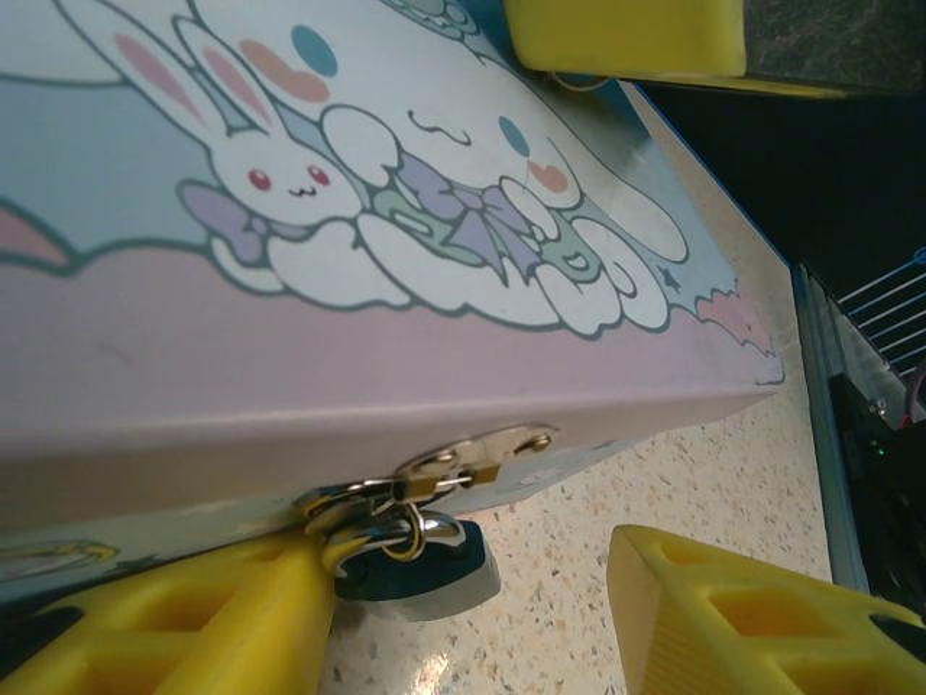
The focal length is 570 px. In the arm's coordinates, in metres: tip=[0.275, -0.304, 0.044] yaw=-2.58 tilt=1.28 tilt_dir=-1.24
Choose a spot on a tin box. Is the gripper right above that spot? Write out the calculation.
Tin box: pixel (290, 362)
Where the gripper would land: (368, 603)
Error right in the image ≈ -0.048 m
Error up in the image ≈ -0.010 m, after correcting for the viewing angle (in raw pixels, the point is above the landing spot)
Image right, in the arm's axes = (cos(yaw), sin(yaw)) = (cos(-2.58), sin(-2.58)) = (-0.846, -0.533)
Image up, in the arm's axes = (-sin(yaw), cos(yaw)) = (0.533, -0.846)
Move = error right · image right + error up · image up = -0.048 · (-0.846, -0.533) + (-0.010) · (0.533, -0.846) = (0.035, 0.034) m
New position = tip + move = (0.275, -0.304) + (0.035, 0.034) = (0.310, -0.270) m
Distance to move = √(0.035² + 0.034²) = 0.049 m
Lined up (within 0.02 m)? 0.049 ≥ 0.02, so no
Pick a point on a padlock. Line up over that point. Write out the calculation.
Padlock: pixel (420, 568)
Where the gripper would land: (368, 603)
Error right in the image ≈ -0.011 m, after correcting for the viewing angle (in raw pixels, the point is right of the landing spot)
Error up in the image ≈ -0.006 m, after correcting for the viewing angle (in raw pixels, the point is above the landing spot)
Image right, in the arm's axes = (cos(yaw), sin(yaw)) = (cos(-2.58), sin(-2.58)) = (-0.846, -0.533)
Image up, in the arm's axes = (-sin(yaw), cos(yaw)) = (0.533, -0.846)
Move = error right · image right + error up · image up = -0.011 · (-0.846, -0.533) + (-0.006) · (0.533, -0.846) = (0.006, 0.011) m
New position = tip + move = (0.275, -0.304) + (0.006, 0.011) = (0.281, -0.293) m
Distance to move = √(0.006² + 0.011²) = 0.013 m
Lined up before moving (within 0.02 m)? 0.013 < 0.02, so yes
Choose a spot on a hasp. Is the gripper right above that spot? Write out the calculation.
Hasp: pixel (485, 452)
Where the gripper would land: (368, 603)
Error right in the image ≈ -0.020 m, after correcting for the viewing angle (in raw pixels, the point is right of the landing spot)
Error up in the image ≈ -0.002 m
Image right, in the arm's axes = (cos(yaw), sin(yaw)) = (cos(-2.58), sin(-2.58)) = (-0.846, -0.533)
Image up, in the arm's axes = (-sin(yaw), cos(yaw)) = (0.533, -0.846)
Move = error right · image right + error up · image up = -0.020 · (-0.846, -0.533) + (-0.002) · (0.533, -0.846) = (0.016, 0.012) m
New position = tip + move = (0.275, -0.304) + (0.016, 0.012) = (0.291, -0.292) m
Distance to move = √(0.016² + 0.012²) = 0.02000 m
Lined up (within 0.02 m)? 0.02000 ≥ 0.02, so no
